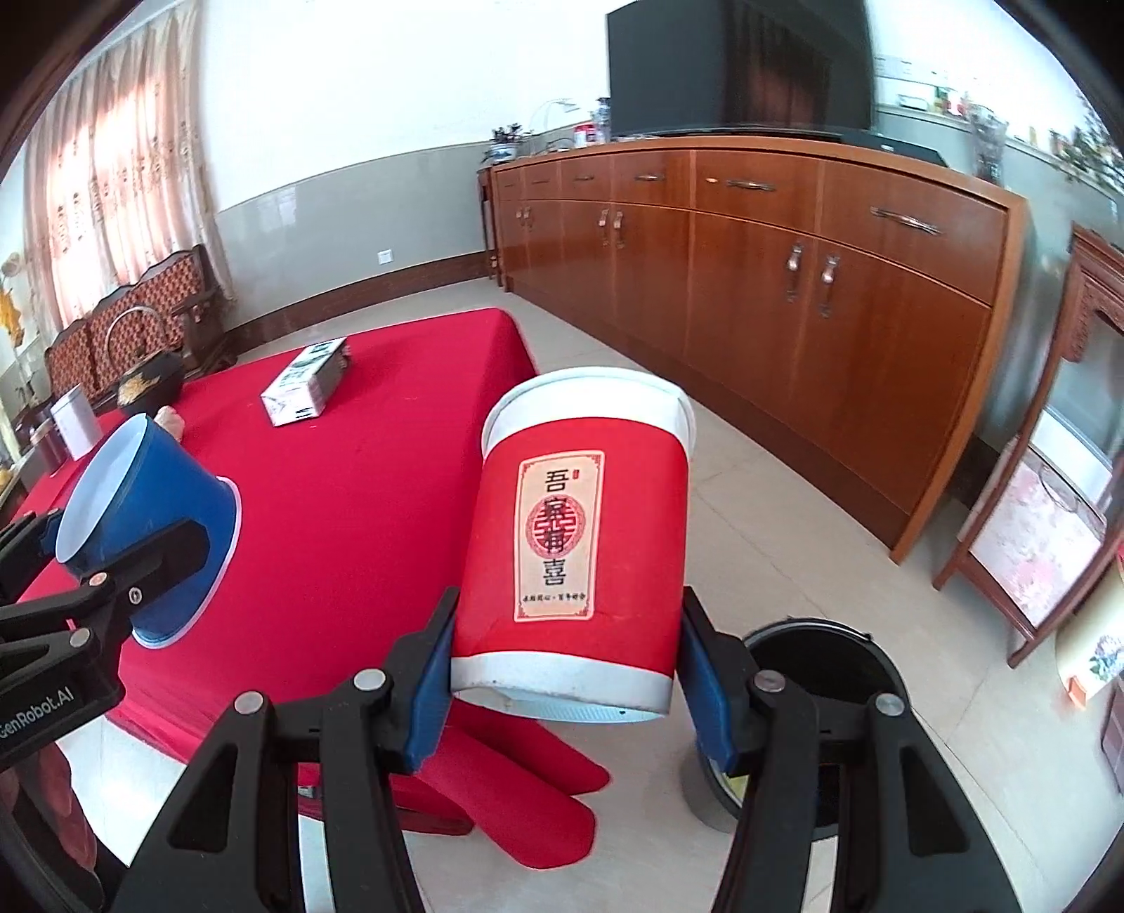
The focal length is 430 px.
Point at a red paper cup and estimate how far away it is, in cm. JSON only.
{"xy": [571, 594], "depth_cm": 8.6}
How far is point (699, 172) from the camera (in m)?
0.82
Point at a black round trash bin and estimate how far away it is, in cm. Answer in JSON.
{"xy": [837, 661], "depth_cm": 39.8}
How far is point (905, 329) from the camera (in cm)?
56.1
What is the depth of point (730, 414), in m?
1.11
